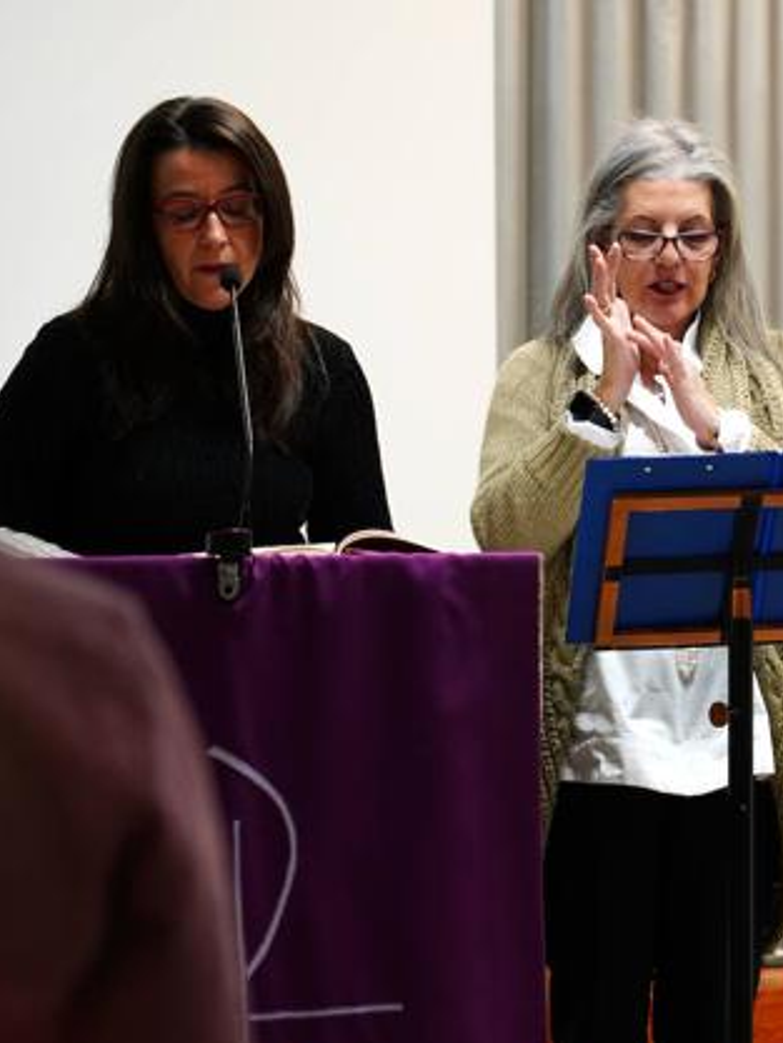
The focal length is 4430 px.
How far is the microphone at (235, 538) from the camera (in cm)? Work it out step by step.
Opposite edges: (237, 266), (228, 602)
Actual size parallel to the image plane ≈ 34.2 cm
Size in the image = √((237 − 228)² + (602 − 266)²) = 336 px
Depth = focal length × actual size / size in the image = 4430 × 34.2 / 336 = 450.9 cm
